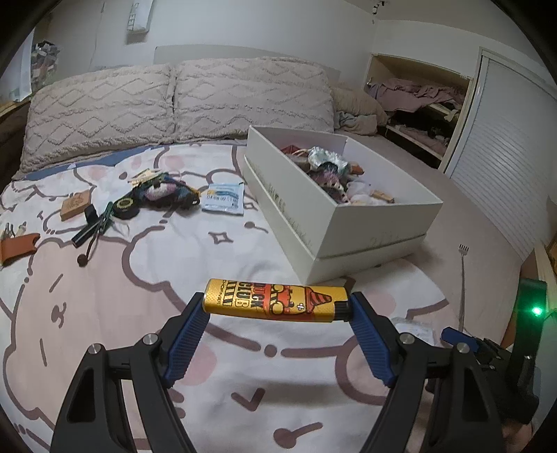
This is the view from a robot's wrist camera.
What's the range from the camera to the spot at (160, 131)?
About 568 millimetres
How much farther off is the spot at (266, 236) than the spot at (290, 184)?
About 50 millimetres
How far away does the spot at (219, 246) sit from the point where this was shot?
About 277 millimetres
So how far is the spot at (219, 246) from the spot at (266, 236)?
About 72 millimetres
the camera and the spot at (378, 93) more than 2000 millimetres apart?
No
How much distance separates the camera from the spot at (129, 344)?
About 157 millimetres
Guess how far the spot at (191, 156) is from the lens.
About 433 millimetres
